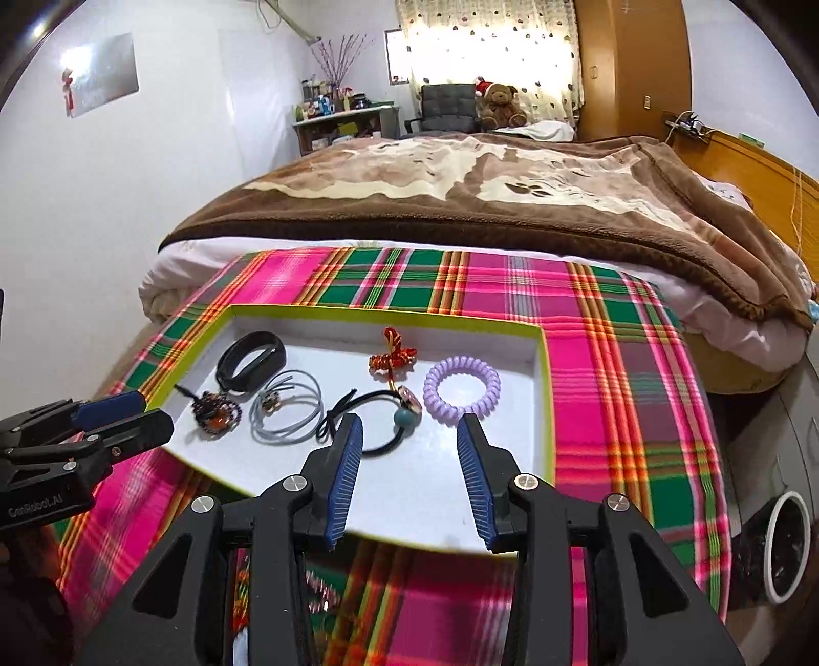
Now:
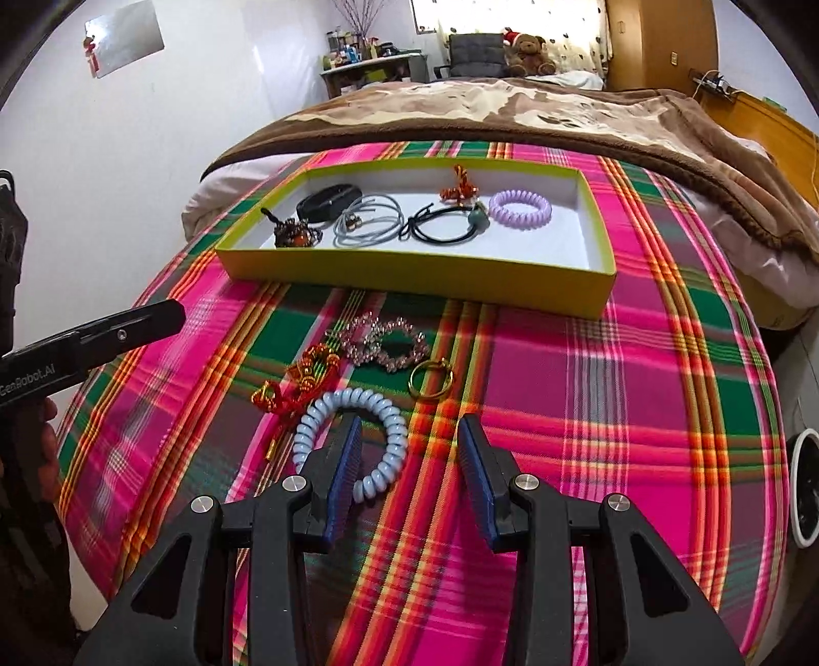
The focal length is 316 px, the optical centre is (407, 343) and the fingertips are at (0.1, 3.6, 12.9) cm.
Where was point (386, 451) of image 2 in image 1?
out of view
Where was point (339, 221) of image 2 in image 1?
[255, 402]
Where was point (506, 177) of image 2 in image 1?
[450, 337]
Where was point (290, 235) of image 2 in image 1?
[208, 415]
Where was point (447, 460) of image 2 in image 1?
out of view
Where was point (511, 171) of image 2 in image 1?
[457, 329]
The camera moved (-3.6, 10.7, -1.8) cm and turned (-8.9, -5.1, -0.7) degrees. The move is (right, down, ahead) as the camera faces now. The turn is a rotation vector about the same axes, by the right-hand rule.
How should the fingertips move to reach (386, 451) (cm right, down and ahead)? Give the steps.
Same point in image 1: out of view, so can't triangulate
Depth by eye: about 12.7 cm
Right of the camera: about -0.8 cm
Down from the camera: about 4.5 cm
From the fingertips = (right, down, depth) - fingertips = (-0.8, 4.5, 12.7) - (0.1, 3.6, 12.9) = (-0.9, 0.9, -0.2) cm
Between the fingers? yes
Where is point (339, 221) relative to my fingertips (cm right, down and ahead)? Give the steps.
Same point in image 1: (255, 402)
Lens distortion: too large to triangulate
Depth by eye: about 23.7 cm
Right of the camera: about -5.5 cm
Down from the camera: about -9.8 cm
From the fingertips = (right, down, depth) - fingertips = (-5.5, -9.8, 23.7) - (0.1, 3.6, 12.9) = (-5.6, -13.4, 10.8) cm
Between the fingers? no
